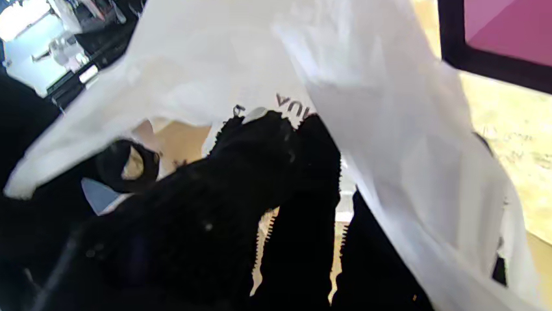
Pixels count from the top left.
point x=144, y=210 distance from viewpoint ... 67mm
point x=533, y=6 depth ... 191mm
deeper object, point x=0, y=242 vs point x=181, y=272 ... Point x=0, y=242
point x=12, y=235/point x=91, y=263 farther from lens ... Point x=12, y=235
point x=533, y=6 to point x=144, y=210 straight line ... 217mm
point x=169, y=233 depth (from camera) ... 65mm
